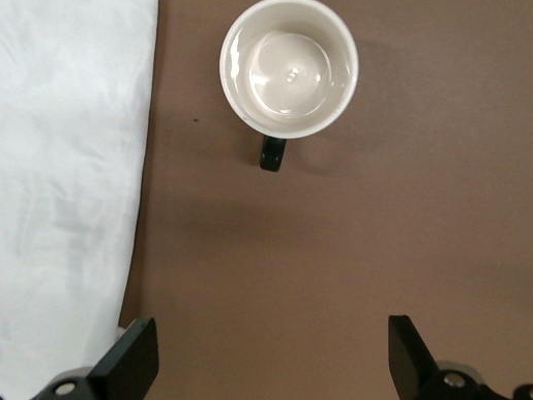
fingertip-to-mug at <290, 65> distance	25 centimetres.
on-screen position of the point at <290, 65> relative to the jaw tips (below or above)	Above.
